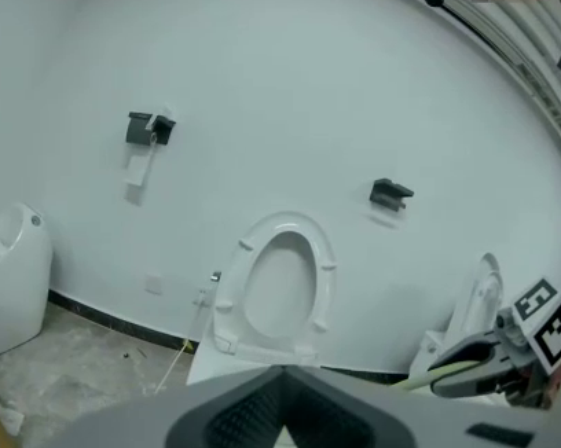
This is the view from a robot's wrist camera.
Q: what depth is the spot at pixel [422, 331] at
A rough figure will do. Say it as you would aloud.
A: one hundred centimetres
Q: depth of the spot at pixel [444, 241]
A rough figure will do. Say it as you would aloud.
A: one hundred centimetres
Q: camera to the spot at pixel [341, 281] distance pls
A rough figure will do. Say it as you would aloud.
A: ninety-seven centimetres
Q: Given 70 centimetres, is the spot at pixel [402, 88] nearer the camera than that? True or false?
A: false
Q: Can you tell how far the spot at pixel [149, 224] is from the camera? A rough figure will do. Say it as you would aloud.
A: eighty-nine centimetres
Q: Work out how far the spot at pixel [444, 241] is from the spot at pixel [149, 224]. A rough figure will do. Say it as you would aloud.
A: one hundred fifty-six centimetres
